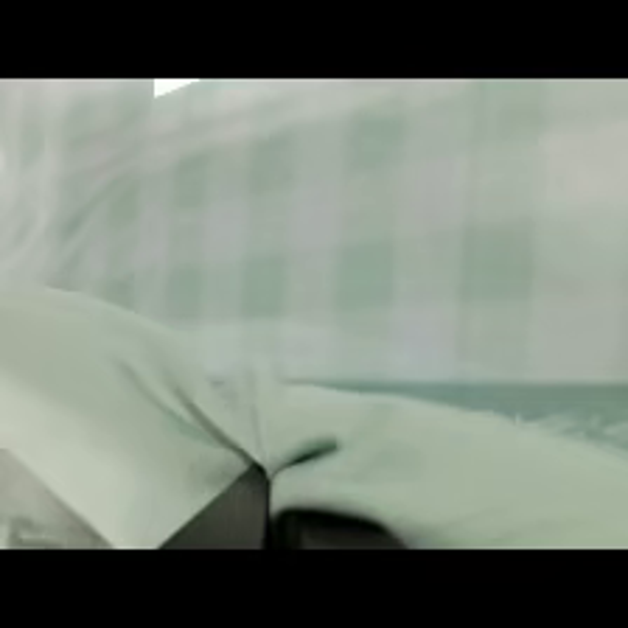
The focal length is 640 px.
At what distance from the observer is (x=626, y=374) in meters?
0.293

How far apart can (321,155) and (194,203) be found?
114 mm

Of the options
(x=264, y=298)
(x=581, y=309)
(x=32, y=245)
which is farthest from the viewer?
(x=32, y=245)

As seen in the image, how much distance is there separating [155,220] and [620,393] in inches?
13.94

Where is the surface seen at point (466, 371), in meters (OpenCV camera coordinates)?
(0.103, 0.012, 0.341)

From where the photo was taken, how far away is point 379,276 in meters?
0.379

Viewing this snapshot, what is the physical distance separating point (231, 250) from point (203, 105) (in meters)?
0.120

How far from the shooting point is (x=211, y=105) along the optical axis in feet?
1.570

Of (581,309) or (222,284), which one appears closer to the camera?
(581,309)

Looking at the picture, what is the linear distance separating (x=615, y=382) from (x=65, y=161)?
0.499m

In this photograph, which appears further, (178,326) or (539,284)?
(178,326)

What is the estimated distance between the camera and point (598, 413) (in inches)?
11.79

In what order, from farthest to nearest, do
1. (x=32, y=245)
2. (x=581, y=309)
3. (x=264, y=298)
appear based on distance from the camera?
(x=32, y=245)
(x=264, y=298)
(x=581, y=309)

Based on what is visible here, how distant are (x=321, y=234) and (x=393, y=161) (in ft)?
0.206

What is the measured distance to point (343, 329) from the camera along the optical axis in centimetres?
39.2

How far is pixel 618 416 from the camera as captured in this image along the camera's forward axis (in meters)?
0.294

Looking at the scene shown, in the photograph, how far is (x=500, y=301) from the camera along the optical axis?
13.11 inches

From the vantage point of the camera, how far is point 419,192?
0.367 m

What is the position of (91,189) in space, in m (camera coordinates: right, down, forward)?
(-0.160, -0.141, 0.566)

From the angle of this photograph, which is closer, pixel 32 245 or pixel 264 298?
pixel 264 298

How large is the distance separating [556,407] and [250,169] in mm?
257

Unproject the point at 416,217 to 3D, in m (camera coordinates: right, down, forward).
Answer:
(0.082, -0.075, 0.367)

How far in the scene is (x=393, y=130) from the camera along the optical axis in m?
0.381
